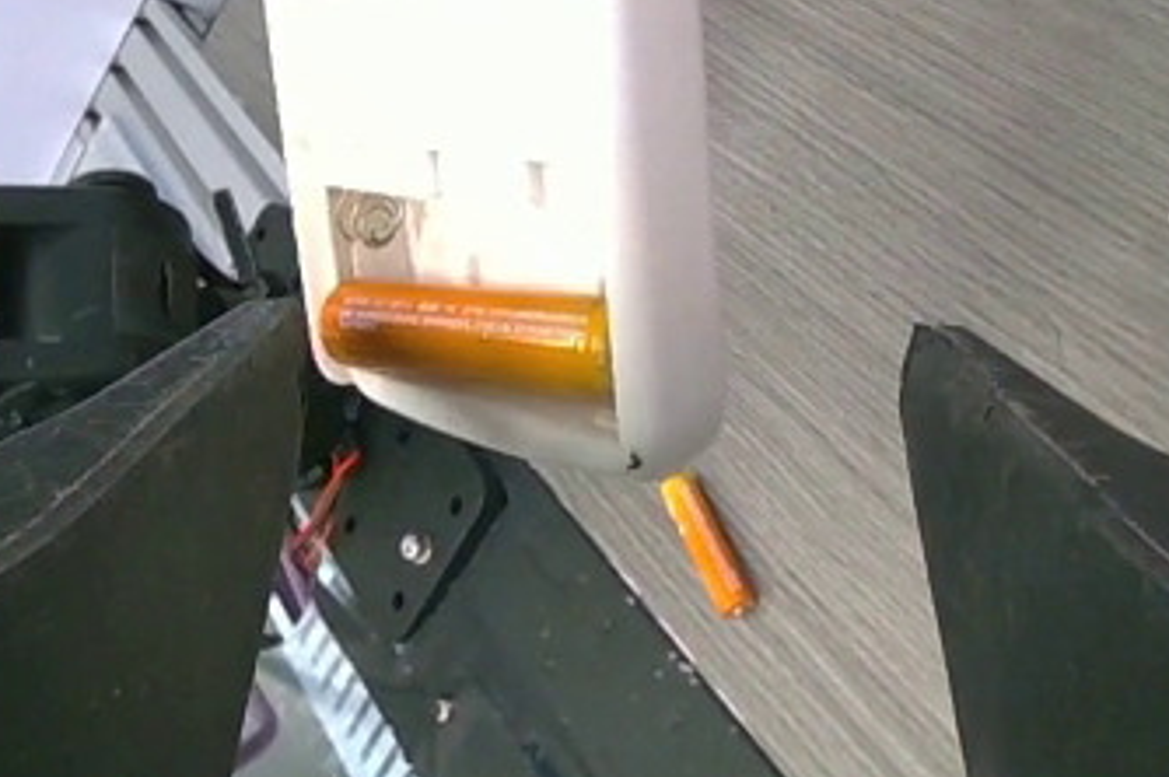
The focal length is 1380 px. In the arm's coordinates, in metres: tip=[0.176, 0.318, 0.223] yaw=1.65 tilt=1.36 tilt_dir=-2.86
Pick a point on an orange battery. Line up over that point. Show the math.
Orange battery: at (446, 334)
Where the gripper would land: (599, 349)
Error right in the picture ~ -0.004 m
Error up in the picture ~ -0.002 m
Picture right, in the arm's axes = (cos(yaw), sin(yaw)) = (cos(1.65), sin(1.65)) = (-0.079, 0.997)
Picture up, in the arm's axes = (-sin(yaw), cos(yaw)) = (-0.997, -0.079)
Move = error right * picture right + error up * picture up = -0.004 * (-0.079, 0.997) + (-0.002) * (-0.997, -0.079) = (0.002, -0.004) m
Goal = tip + move = (0.176, 0.318) + (0.002, -0.004) = (0.178, 0.314) m
Distance to move = sqrt(0.002**2 + (-0.004)**2) = 0.004 m
Already lined up (within 0.02 m)? 0.004 < 0.02, so yes
